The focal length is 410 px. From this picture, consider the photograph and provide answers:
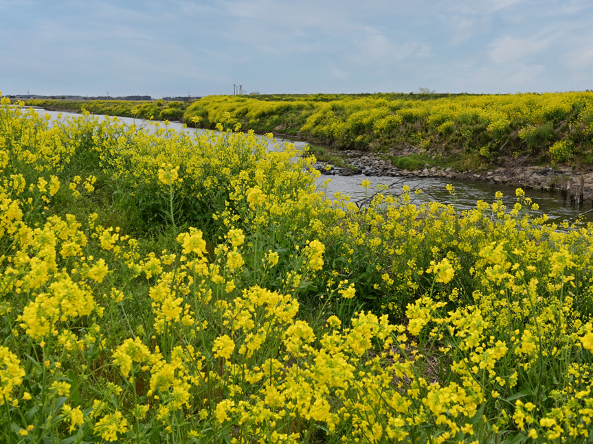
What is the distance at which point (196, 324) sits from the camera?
212cm

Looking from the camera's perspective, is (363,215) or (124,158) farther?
(124,158)

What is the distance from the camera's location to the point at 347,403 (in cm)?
174

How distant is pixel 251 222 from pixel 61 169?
3.38 metres

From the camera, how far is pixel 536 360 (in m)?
2.57

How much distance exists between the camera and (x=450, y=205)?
4.76 meters

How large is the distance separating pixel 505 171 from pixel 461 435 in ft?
56.3

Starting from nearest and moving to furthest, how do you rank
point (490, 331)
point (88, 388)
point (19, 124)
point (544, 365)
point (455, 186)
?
1. point (544, 365)
2. point (88, 388)
3. point (490, 331)
4. point (19, 124)
5. point (455, 186)

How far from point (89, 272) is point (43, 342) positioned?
397 millimetres

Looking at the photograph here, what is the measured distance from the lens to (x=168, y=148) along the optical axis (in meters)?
6.46

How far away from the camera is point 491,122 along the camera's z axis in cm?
1876

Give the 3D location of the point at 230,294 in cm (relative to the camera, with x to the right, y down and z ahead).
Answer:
(-56, 62, 350)

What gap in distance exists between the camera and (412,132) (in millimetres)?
22022

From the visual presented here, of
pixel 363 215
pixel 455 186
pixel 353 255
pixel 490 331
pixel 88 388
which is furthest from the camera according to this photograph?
pixel 455 186

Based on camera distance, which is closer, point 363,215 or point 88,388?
point 88,388

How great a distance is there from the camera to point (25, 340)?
110 inches

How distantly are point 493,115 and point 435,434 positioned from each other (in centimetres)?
2071

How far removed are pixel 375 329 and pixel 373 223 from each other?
3.10 meters

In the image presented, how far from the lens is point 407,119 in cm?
2333

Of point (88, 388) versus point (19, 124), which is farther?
point (19, 124)

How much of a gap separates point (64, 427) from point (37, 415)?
1.96 feet

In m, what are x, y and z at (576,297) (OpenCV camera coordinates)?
(2.34, 0.63, 3.30)

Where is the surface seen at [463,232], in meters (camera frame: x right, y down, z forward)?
(1.83, 0.11, 4.39)
